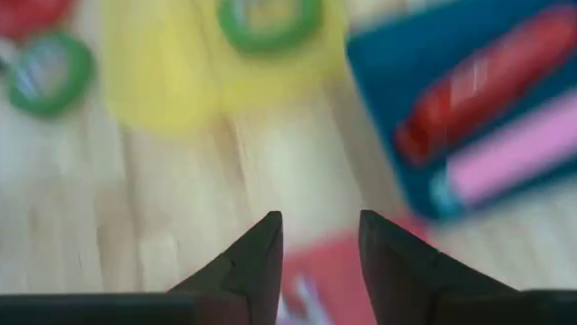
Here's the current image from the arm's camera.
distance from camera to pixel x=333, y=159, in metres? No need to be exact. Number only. 0.33
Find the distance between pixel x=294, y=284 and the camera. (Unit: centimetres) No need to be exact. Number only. 31
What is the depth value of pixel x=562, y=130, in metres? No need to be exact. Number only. 0.23
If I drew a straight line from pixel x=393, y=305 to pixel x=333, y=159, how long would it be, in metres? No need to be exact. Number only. 0.26
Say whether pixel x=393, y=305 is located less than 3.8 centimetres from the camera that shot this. no
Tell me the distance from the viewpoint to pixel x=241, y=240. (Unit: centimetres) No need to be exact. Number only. 8
